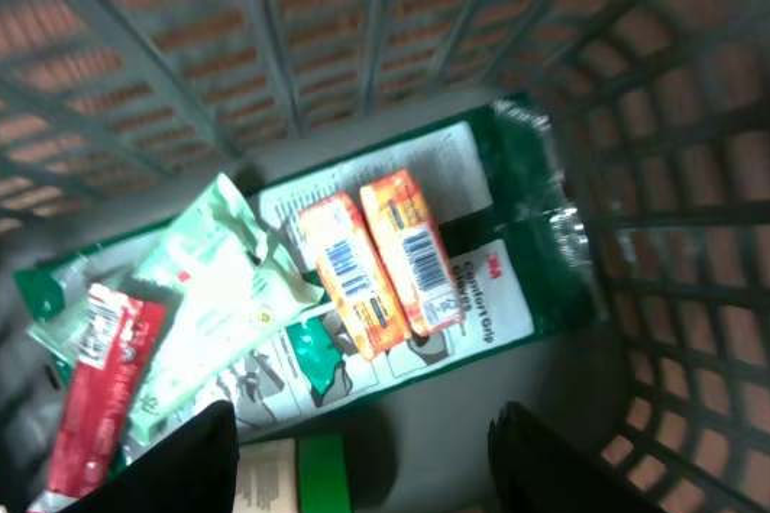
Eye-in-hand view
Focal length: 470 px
**Question:** If a cloth were dragged sideways across the view toward the left, which would be the final one it met, the pale green pouch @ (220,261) or the orange packet @ (355,281)?
**Answer:** the pale green pouch

**Question:** Which way, left or right in the camera view, would the orange packet @ (355,281) need to slide to close the horizontal gap with the pale green pouch?
**Answer:** left

